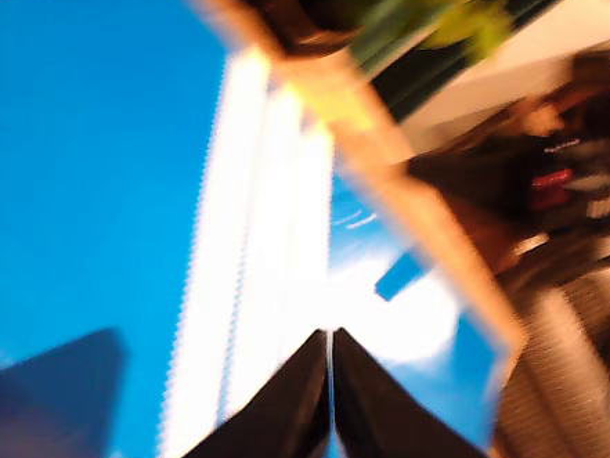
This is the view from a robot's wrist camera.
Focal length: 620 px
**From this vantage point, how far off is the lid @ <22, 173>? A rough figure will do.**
About 8 inches.

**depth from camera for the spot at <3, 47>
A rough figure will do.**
About 9 inches.

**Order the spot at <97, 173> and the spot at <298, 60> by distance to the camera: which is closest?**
The spot at <97, 173>.

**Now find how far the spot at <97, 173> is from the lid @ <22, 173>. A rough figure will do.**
About 1 inch.

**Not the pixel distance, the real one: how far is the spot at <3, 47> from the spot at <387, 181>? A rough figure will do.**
About 18 inches.

